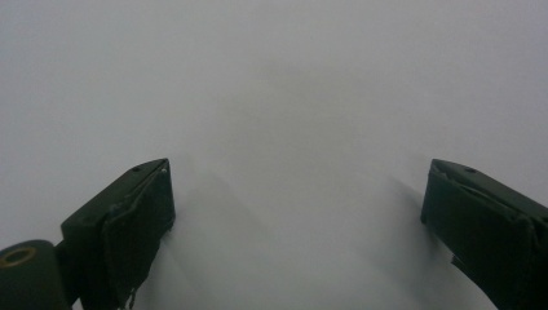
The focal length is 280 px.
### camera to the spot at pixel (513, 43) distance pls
144 millimetres

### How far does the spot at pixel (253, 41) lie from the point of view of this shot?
139 millimetres

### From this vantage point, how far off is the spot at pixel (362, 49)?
139 millimetres

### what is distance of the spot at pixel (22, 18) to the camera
149 millimetres

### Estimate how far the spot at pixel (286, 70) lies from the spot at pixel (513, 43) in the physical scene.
120 millimetres

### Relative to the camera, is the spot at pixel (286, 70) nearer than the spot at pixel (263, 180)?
No

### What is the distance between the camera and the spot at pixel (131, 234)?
65 millimetres

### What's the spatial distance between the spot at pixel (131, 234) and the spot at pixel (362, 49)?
129 millimetres

